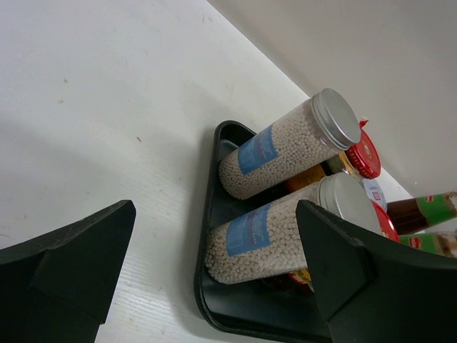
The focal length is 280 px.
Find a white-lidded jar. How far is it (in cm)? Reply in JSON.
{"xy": [321, 128], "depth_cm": 23.7}
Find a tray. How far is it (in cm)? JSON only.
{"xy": [248, 309], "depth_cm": 28.2}
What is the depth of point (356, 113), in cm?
66.7
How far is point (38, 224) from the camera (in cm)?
19.7
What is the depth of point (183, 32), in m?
0.408
